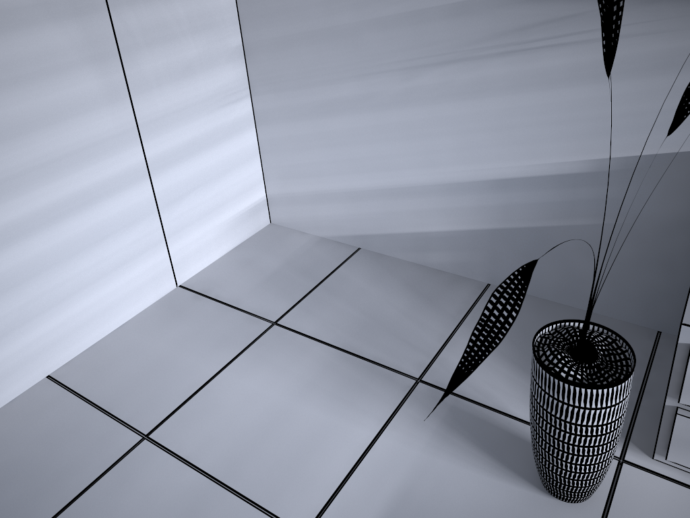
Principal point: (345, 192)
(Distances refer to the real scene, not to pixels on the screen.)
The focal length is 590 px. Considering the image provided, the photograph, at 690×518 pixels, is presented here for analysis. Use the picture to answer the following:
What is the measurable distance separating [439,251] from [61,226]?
1402 millimetres

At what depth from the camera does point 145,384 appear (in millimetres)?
1984

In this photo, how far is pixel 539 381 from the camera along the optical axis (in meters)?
1.34

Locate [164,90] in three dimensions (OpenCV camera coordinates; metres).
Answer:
(-0.68, -0.39, 2.25)

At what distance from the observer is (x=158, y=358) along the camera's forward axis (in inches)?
82.4

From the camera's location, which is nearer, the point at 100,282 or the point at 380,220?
the point at 100,282

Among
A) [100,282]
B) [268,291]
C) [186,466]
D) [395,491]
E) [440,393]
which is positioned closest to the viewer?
[395,491]

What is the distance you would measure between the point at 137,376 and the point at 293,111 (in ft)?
3.95

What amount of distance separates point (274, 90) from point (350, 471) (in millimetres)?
1553

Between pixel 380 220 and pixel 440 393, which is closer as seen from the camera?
pixel 440 393

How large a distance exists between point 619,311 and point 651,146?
618 millimetres

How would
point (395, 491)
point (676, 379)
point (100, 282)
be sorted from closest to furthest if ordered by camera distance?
point (676, 379) < point (395, 491) < point (100, 282)

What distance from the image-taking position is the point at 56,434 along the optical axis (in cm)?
182

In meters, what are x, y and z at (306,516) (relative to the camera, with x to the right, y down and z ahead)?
(-0.10, 0.82, 1.51)

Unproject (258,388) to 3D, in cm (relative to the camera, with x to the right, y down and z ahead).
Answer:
(-28, 63, 192)

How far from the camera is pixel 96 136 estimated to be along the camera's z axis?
204 centimetres

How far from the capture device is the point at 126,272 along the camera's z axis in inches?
88.9

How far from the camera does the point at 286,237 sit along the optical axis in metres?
2.79

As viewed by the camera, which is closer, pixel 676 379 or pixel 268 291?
pixel 676 379

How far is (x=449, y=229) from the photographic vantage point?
2333mm

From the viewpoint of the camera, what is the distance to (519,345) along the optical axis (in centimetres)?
200

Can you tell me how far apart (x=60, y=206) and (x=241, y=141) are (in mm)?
869

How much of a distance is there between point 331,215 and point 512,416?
3.99 ft
